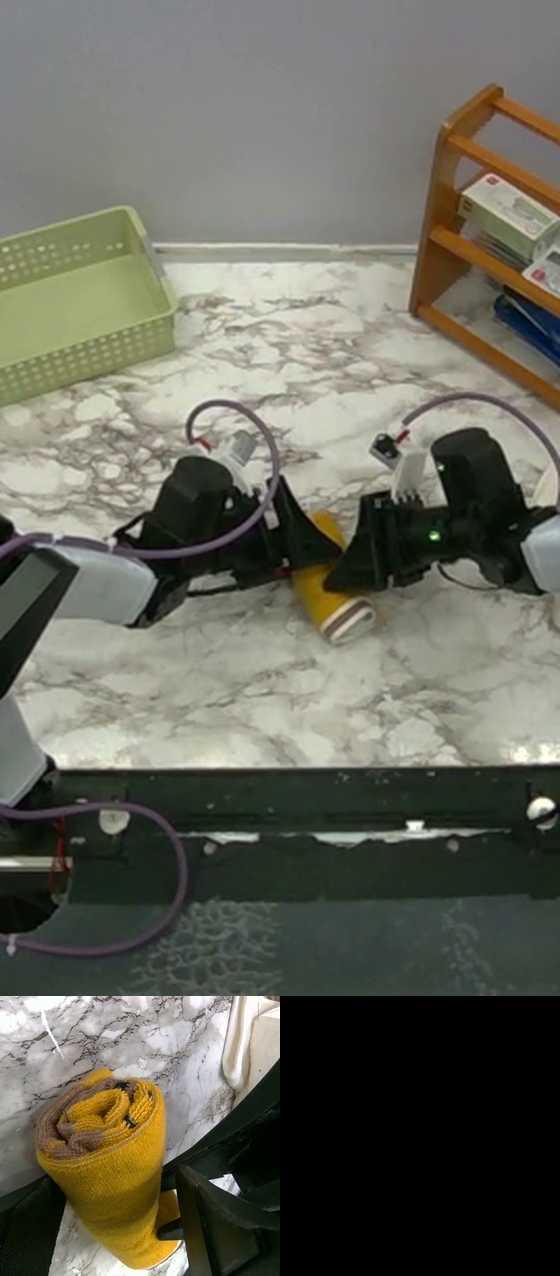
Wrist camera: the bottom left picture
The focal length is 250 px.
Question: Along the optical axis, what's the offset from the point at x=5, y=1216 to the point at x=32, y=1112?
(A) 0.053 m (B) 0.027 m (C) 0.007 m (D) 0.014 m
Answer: (A) 0.053 m

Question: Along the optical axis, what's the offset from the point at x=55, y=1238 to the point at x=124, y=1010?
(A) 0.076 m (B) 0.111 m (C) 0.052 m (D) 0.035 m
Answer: (C) 0.052 m

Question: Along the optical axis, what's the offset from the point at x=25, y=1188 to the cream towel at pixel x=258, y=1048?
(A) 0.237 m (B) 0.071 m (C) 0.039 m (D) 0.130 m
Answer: (A) 0.237 m

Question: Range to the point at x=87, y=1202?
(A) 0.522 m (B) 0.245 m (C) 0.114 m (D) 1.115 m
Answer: (C) 0.114 m

